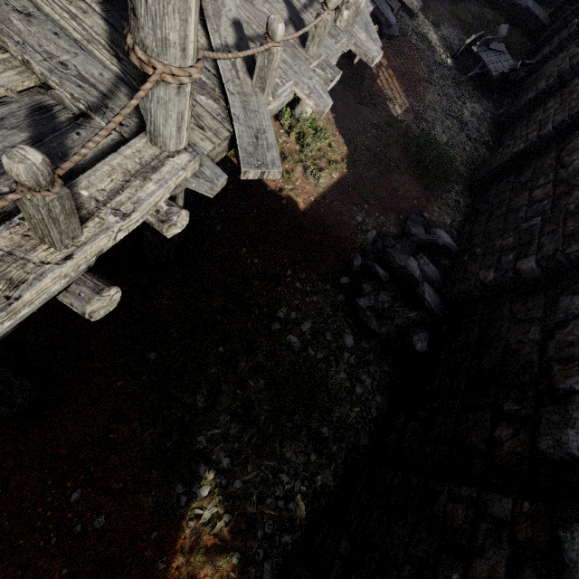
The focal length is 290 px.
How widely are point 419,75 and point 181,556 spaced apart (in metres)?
14.2

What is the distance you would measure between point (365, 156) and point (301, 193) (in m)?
2.52

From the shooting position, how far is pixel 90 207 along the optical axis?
87.3 inches

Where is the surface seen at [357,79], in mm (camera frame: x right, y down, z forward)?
(2028, -6244, 8594)

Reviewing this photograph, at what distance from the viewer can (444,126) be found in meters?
9.86

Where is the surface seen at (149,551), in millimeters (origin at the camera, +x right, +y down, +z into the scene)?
(-1629, 3052, 3373)

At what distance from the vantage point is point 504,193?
7.60 meters

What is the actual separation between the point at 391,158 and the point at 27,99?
25.4 feet

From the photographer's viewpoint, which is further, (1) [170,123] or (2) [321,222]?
(2) [321,222]

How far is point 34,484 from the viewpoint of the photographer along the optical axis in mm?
3191

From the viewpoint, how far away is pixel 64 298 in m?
2.13

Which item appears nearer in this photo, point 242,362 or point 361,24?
point 242,362

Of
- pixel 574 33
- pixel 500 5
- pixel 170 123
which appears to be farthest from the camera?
pixel 500 5

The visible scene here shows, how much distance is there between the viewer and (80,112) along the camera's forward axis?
2639 mm

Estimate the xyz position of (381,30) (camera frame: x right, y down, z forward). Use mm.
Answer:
(2199, -6208, 6934)

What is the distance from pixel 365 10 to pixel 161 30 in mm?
5753

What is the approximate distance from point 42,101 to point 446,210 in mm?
8739

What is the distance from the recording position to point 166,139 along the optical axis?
2.52m

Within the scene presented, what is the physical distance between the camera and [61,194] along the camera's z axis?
68.3 inches

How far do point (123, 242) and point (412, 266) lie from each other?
5210mm

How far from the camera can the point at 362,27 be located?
5332 mm

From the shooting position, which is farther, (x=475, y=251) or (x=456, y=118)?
(x=456, y=118)

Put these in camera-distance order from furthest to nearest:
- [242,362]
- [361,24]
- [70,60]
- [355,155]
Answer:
[355,155] > [361,24] > [242,362] > [70,60]
